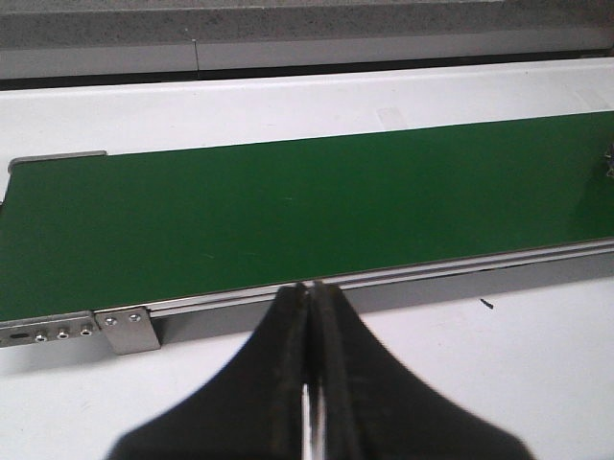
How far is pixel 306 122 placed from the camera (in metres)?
0.556

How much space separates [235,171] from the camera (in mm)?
407

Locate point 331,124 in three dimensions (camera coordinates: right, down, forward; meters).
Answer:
(0.028, -0.100, 0.556)

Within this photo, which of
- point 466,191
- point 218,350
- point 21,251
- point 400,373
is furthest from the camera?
point 466,191

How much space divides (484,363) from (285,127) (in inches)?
12.68

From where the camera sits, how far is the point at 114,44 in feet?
1.753

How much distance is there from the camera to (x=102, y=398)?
0.350 metres

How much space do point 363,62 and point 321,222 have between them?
325mm

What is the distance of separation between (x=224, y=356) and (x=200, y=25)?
362mm

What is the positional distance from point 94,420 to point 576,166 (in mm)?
452

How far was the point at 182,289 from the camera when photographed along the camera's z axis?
0.332 meters

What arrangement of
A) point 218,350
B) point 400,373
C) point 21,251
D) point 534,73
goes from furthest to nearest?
1. point 534,73
2. point 218,350
3. point 21,251
4. point 400,373

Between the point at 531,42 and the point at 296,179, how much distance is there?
44.0 centimetres

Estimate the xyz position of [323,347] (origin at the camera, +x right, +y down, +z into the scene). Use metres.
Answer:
(0.003, 0.026, 0.087)

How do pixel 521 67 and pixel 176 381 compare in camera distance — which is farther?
pixel 521 67

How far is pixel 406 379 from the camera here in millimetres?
73

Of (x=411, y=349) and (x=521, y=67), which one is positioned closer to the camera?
(x=411, y=349)

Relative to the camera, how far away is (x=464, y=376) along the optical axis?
0.378m

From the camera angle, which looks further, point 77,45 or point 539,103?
point 539,103

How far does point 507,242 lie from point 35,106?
514 mm

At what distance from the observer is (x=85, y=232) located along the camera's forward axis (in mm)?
357

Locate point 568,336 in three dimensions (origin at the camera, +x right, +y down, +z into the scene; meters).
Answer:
(0.221, 0.109, 0.403)

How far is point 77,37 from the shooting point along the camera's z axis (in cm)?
51.9
